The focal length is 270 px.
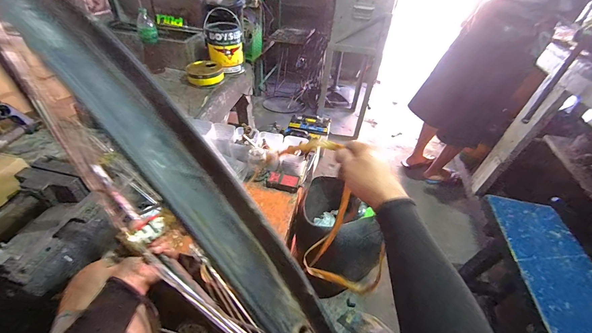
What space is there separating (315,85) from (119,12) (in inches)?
50.47

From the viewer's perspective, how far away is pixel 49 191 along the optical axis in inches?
24.48

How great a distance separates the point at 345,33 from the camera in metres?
1.495

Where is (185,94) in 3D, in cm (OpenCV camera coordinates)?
(-50.3, -32.6, 120.9)

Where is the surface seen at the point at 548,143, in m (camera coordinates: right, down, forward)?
(1.183, -0.110, 1.251)

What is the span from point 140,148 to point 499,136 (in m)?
1.699

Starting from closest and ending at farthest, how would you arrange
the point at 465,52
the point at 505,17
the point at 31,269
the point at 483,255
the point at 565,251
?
the point at 31,269
the point at 565,251
the point at 483,255
the point at 505,17
the point at 465,52

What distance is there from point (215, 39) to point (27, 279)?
108.3 centimetres

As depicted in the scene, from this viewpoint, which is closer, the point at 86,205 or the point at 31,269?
the point at 31,269

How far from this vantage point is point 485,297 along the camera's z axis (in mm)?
1120

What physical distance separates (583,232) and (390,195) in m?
1.435

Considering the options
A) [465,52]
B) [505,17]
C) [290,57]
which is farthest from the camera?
[290,57]

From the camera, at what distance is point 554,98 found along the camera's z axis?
1.103 meters

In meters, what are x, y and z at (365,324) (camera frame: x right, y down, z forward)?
(0.265, 0.601, 1.016)

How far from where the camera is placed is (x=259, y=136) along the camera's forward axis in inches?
37.53

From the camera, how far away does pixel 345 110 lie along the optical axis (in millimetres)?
2260

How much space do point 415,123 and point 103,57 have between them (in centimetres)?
236.7

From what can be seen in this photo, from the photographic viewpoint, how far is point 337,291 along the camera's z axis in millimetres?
1131

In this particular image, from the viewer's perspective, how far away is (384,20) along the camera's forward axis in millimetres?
1440

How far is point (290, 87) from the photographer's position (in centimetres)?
228.2

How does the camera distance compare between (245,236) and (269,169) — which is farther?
(269,169)

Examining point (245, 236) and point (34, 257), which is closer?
point (245, 236)

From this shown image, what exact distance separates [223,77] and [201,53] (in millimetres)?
259
